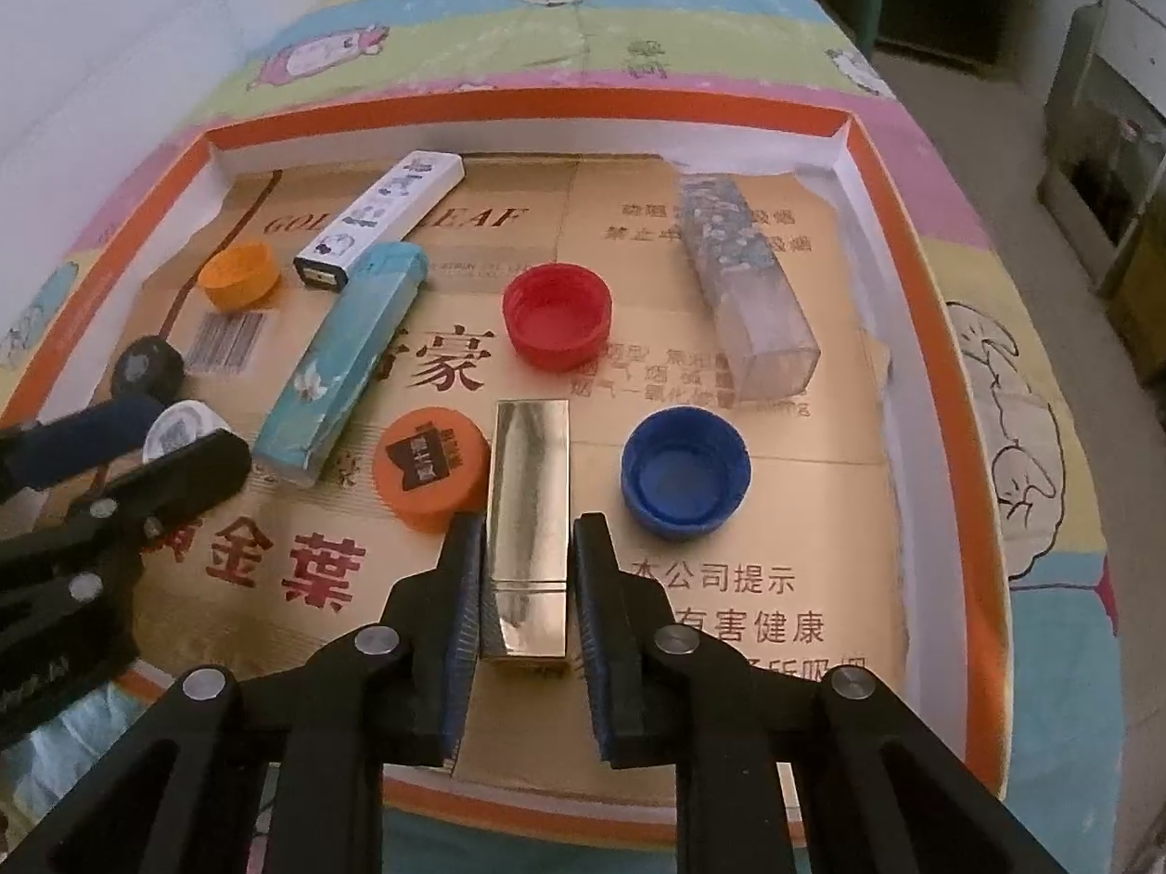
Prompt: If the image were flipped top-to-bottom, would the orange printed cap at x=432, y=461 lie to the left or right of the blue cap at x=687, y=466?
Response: Left.

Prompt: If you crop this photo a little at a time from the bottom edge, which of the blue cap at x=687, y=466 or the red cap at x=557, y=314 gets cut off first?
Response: The blue cap.

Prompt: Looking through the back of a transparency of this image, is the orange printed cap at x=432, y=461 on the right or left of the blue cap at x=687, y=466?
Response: Right.

